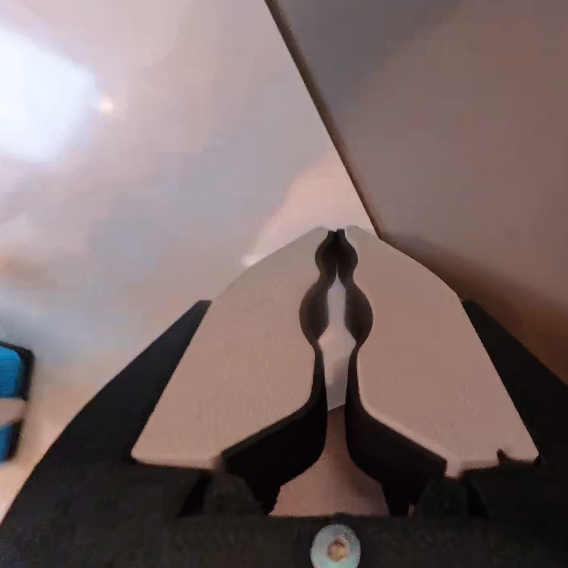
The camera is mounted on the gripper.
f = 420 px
### Which of these is closer to the viewer: the spot at pixel <108, 124> or the spot at pixel <514, 491>?
[1] the spot at pixel <514, 491>
[2] the spot at pixel <108, 124>
1

### Is the spot at pixel <477, 146> less than 10 inches out from the lens?
[1] Yes
[2] No
1

### When you look at this photo, can you tell me which of the two, the spot at pixel <384, 267> or the spot at pixel <365, 93>, is positioned farther away from the camera that took it?
[1] the spot at pixel <384, 267>
[2] the spot at pixel <365, 93>
2

### How far off is the spot at pixel <157, 310> from whoever took this picture?
[1] 10.2 inches
[2] 21.6 inches
[3] 14.8 inches
[4] 7.0 inches
4

### How far is the spot at pixel <169, 424> from me, looking through this camera?
[1] 1.8 inches
[2] 1.1 inches
[3] 2.9 inches
[4] 4.7 inches
3

### What is the Euclidean distance between the spot at pixel <514, 491> and the spot at pixel <157, 310>?
[1] 3.4 inches
[2] 9.7 inches
[3] 16.3 inches
[4] 5.8 inches
4

